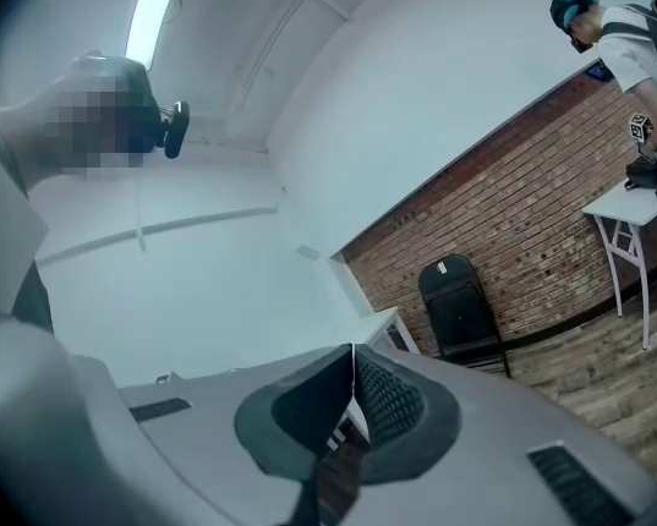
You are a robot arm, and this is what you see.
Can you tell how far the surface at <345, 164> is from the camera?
around 132.6 cm
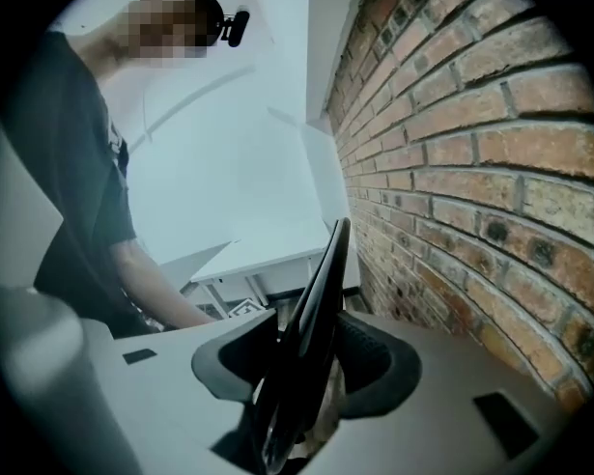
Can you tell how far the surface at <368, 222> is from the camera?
around 64.0 cm
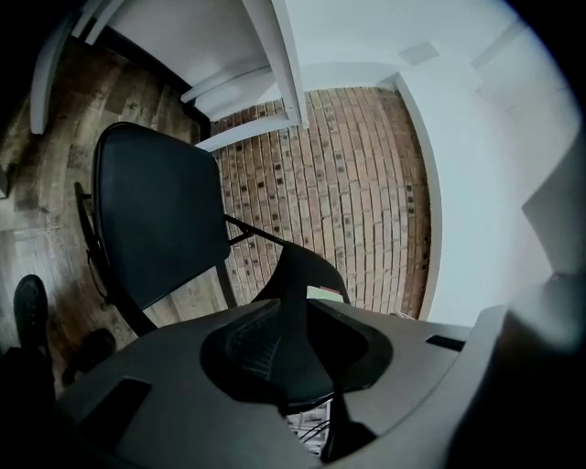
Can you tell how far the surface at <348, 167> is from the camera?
around 67.6 cm
